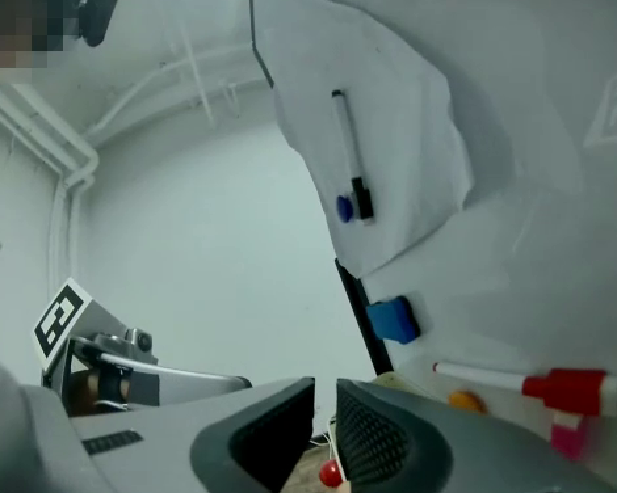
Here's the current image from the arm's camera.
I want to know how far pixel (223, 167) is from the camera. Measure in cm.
Roughly 171.7 centimetres.

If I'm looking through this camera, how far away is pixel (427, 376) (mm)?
130 millimetres.

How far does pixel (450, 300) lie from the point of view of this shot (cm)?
The camera is 9.4 centimetres from pixel (450, 300).

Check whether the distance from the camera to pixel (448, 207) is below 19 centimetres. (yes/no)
yes

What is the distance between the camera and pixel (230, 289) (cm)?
Roughly 136.6 centimetres from the viewpoint.

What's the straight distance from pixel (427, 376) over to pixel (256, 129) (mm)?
That's roughly 2285 millimetres.

